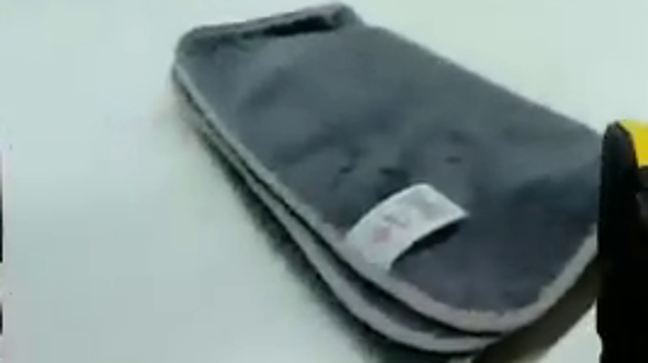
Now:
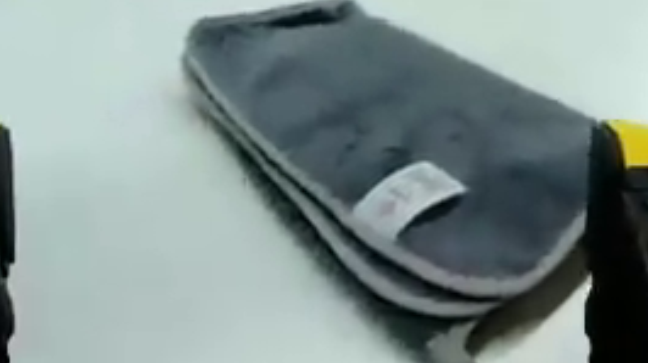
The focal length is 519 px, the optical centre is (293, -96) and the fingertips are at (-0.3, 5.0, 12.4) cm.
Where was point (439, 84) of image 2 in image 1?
[439, 99]
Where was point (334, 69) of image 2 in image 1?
[330, 83]
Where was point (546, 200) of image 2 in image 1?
[551, 227]
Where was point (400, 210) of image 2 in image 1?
[396, 237]
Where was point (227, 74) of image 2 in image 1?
[218, 89]
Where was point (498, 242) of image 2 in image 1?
[499, 272]
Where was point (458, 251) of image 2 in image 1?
[457, 282]
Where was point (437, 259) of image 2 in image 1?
[434, 291]
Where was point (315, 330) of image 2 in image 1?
[306, 360]
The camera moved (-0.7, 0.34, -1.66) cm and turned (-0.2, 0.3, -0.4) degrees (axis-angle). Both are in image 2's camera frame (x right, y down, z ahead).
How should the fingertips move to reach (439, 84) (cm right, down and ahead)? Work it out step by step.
Same point in image 1: (439, 99)
Lens distortion: too large to triangulate
Estimated depth: about 33.7 cm
Right of the camera: about 10.2 cm
Down from the camera: about 12.6 cm
Offset = (right, down, depth) - fingertips = (10.2, 12.6, 33.7) - (-0.3, 5.0, 12.4) = (10.5, 7.6, 21.3) cm
Would the fingertips close on that exact spot? no
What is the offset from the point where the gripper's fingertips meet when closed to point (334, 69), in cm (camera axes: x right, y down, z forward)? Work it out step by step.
Same point in image 1: (330, 83)
Lens distortion: too large to triangulate
Estimated depth: about 37.4 cm
Right of the camera: about 3.1 cm
Down from the camera: about 12.4 cm
Offset = (right, down, depth) - fingertips = (3.1, 12.4, 37.4) - (-0.3, 5.0, 12.4) = (3.4, 7.4, 25.0) cm
Would the fingertips close on that exact spot? no
